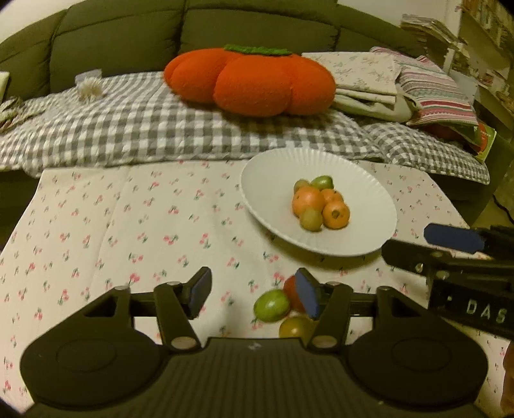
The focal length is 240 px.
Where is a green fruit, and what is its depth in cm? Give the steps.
Pixel: (272, 306)
Opposite edges: (254, 313), (288, 299)
Apparent size = sqrt((288 - 254)^2 + (313 - 299)^2) = 37 px
Actual size ≈ 3.2 cm
Distance from the camera = focal length * actual size / apparent size = 240 * 3.2 / 37 = 20.8 cm
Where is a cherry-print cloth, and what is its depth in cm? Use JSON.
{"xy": [140, 227], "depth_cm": 26.7}
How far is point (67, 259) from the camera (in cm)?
21.5
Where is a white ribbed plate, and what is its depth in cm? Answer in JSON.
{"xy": [270, 176], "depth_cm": 32.6}
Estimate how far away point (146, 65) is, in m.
0.65
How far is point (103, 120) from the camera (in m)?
0.34
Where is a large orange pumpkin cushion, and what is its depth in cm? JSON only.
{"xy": [249, 85], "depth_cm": 33.3}
